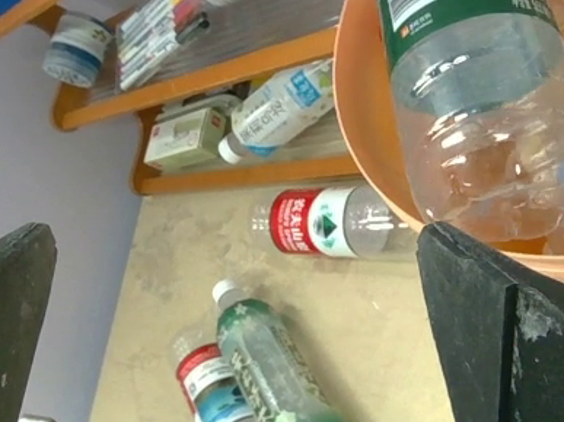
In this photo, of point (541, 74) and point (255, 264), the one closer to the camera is point (541, 74).
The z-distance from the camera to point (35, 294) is 0.135 m.
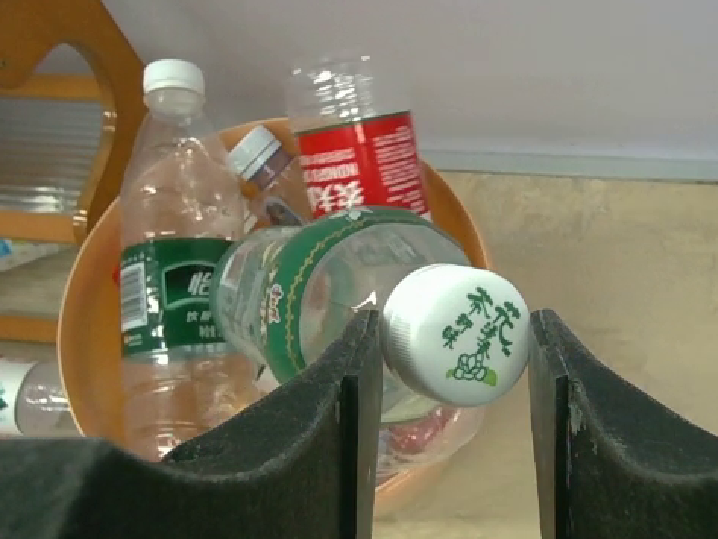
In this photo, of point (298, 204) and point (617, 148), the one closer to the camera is point (298, 204).
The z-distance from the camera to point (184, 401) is 0.340 m.
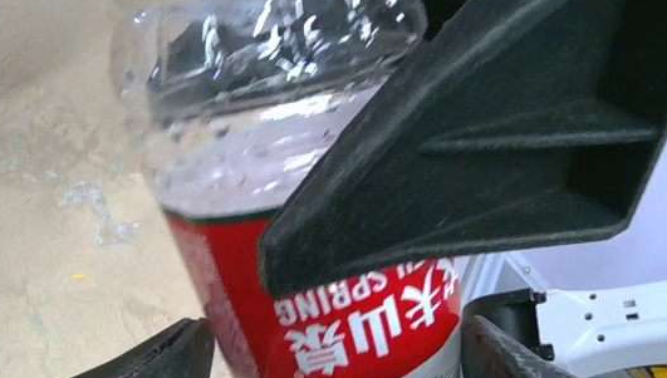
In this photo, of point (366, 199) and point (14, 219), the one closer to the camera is point (366, 199).
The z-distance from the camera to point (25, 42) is 0.442 m.
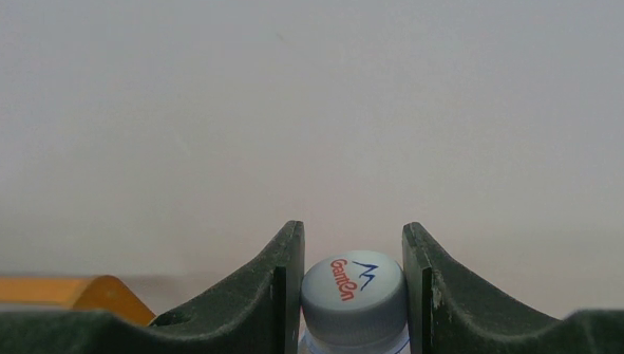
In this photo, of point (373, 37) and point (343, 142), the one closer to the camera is point (373, 37).
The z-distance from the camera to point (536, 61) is 0.206 m.
